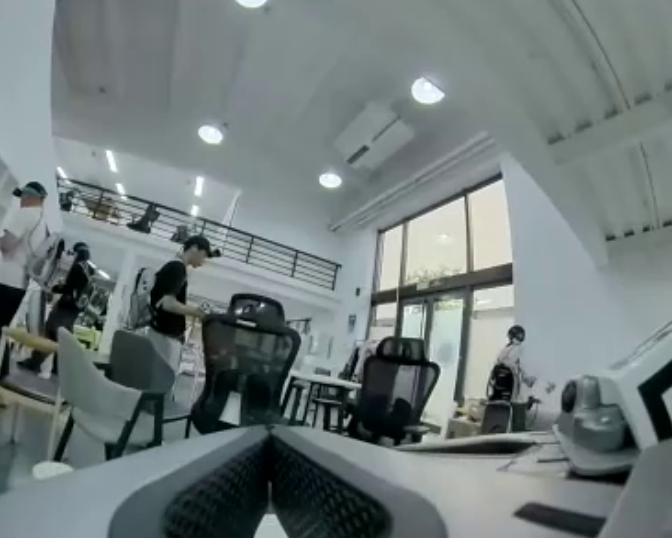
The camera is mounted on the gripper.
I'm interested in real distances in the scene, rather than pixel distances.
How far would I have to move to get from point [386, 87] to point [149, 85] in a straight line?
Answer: About 14.9ft
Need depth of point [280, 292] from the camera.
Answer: About 19.1ft
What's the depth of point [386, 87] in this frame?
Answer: About 14.1ft
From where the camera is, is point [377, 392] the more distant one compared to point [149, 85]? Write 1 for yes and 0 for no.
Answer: 0
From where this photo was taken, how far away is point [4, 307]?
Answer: About 3.3ft
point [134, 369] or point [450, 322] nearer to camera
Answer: Point [134, 369]
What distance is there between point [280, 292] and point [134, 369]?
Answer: About 15.8ft
